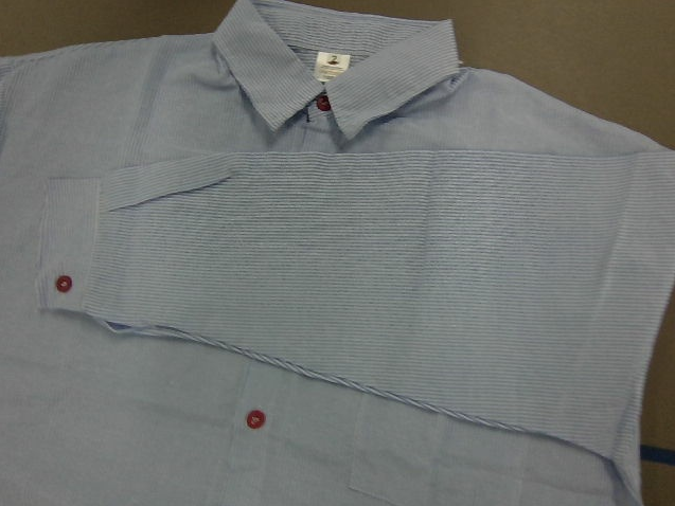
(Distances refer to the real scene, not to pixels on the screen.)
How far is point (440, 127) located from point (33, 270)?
326 mm

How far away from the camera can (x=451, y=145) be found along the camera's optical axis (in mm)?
365

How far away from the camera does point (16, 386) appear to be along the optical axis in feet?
1.172

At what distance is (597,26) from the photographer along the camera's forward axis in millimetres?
375

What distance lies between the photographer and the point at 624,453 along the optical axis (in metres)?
0.317

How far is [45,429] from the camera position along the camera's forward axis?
351mm

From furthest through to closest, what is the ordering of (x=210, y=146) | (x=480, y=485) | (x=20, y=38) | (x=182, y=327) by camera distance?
(x=20, y=38) > (x=210, y=146) > (x=182, y=327) > (x=480, y=485)

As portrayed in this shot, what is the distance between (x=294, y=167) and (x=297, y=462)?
0.211 m

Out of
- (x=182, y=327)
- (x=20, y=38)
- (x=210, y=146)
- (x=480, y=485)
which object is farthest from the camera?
(x=20, y=38)

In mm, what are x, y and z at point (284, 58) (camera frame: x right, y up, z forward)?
(-41, 152, 383)

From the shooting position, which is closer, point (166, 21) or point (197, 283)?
point (197, 283)

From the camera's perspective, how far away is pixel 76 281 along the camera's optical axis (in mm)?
367

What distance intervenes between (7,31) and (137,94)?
0.133 m

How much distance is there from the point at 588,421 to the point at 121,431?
0.320 metres

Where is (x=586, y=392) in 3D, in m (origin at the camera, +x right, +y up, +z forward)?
(0.167, -0.093, 0.328)

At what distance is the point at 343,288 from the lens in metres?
0.353

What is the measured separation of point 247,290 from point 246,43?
194 mm

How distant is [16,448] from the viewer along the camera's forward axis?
349 millimetres

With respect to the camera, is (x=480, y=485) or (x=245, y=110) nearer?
(x=480, y=485)

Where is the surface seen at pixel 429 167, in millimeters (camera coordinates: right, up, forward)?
(68, 63, 363)

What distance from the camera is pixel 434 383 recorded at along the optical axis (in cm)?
33.7

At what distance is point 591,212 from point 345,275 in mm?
182

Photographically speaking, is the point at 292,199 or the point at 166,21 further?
the point at 166,21
